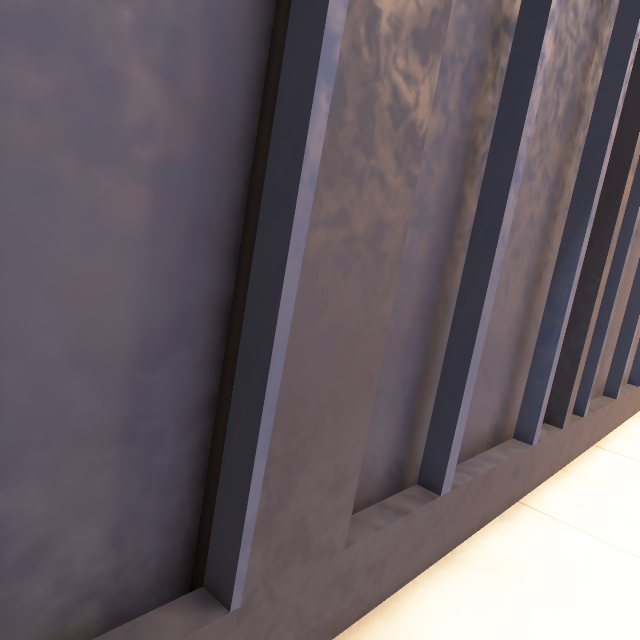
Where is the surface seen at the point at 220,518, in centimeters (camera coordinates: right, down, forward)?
(-8.8, 17.5, 44.9)

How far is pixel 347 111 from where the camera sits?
0.405 m

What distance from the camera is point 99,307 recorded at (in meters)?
0.365

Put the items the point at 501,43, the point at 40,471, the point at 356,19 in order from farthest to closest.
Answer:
the point at 501,43 → the point at 356,19 → the point at 40,471

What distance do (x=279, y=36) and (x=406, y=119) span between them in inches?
5.18

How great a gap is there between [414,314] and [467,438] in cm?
36.3

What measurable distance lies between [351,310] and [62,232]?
0.802 feet

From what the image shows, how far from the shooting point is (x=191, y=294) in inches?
16.52

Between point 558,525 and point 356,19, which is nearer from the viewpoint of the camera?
point 356,19

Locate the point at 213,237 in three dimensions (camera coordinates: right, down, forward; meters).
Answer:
(-0.088, -0.068, 0.423)

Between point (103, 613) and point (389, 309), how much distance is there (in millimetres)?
371

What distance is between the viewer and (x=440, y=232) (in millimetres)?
694

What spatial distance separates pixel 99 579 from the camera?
418 millimetres

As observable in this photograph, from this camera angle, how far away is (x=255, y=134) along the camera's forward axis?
1.411ft

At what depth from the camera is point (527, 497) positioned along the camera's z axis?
1057 millimetres

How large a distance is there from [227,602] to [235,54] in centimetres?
45.6

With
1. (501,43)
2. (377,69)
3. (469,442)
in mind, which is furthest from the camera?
(469,442)

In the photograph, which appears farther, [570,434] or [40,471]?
[570,434]

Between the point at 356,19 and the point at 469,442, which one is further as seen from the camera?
the point at 469,442

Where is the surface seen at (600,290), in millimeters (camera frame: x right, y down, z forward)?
(621, -65, 1127)

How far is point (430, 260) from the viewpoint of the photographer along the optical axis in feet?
2.269

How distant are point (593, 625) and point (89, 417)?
715 millimetres

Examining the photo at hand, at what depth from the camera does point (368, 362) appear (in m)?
0.510
